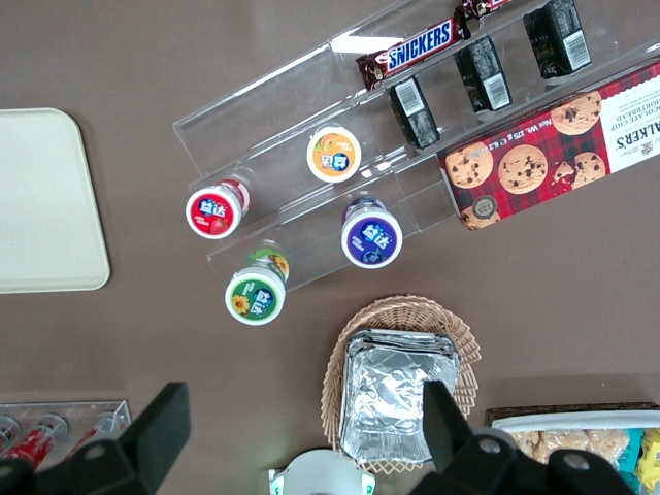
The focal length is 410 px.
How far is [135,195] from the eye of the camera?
0.582m

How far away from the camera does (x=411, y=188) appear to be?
576 millimetres

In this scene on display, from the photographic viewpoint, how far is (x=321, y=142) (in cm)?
37.7

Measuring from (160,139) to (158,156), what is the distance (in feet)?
0.075

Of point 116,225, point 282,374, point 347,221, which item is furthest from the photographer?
point 282,374

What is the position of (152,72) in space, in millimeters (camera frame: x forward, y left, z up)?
(537, 240, 224)

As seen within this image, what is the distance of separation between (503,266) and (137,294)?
1.820 ft

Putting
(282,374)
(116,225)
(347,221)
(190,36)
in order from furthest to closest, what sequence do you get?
(282,374), (116,225), (190,36), (347,221)

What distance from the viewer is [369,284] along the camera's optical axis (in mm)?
622

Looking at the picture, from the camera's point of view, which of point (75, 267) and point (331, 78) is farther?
point (75, 267)

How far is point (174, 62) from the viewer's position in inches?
21.00

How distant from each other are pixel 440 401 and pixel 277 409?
2.019 ft

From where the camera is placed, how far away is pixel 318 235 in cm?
54.8

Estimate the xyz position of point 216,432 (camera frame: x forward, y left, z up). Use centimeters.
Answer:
(69.1, 20.2, -31.6)

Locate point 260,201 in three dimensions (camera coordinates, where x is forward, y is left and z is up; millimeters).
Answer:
(581, 108, 61)

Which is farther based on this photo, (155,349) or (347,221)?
(155,349)

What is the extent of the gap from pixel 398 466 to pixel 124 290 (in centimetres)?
52.1

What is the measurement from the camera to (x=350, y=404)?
58.7cm

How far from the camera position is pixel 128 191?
1.906 ft

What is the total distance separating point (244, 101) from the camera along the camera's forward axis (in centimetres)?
54.1

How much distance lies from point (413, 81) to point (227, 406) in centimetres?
57.0

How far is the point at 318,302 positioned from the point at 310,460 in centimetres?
27.5

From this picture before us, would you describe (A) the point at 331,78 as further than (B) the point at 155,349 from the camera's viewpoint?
No
